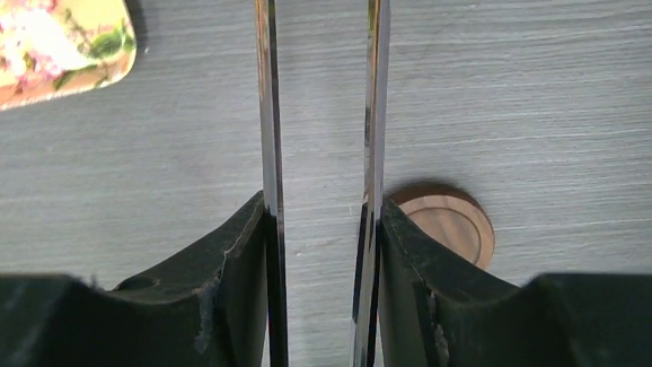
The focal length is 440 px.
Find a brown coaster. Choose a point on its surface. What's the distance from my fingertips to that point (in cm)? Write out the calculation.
Where the fingertips would meet: at (323, 205), depth ≈ 14.9 cm
Brown coaster: at (447, 213), depth ≈ 28.8 cm
Ahead = object depth - fingertip depth = 28.8 - 14.9 = 13.9 cm
Right of the fingertips ≈ 7.8 cm
Down from the fingertips ≈ 2.2 cm
Distance = √(ahead² + right² + down²) = √(13.9² + 7.8² + 2.2²) = 16.1 cm
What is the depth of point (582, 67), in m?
0.272
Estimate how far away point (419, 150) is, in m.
0.287
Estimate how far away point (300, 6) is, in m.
0.249
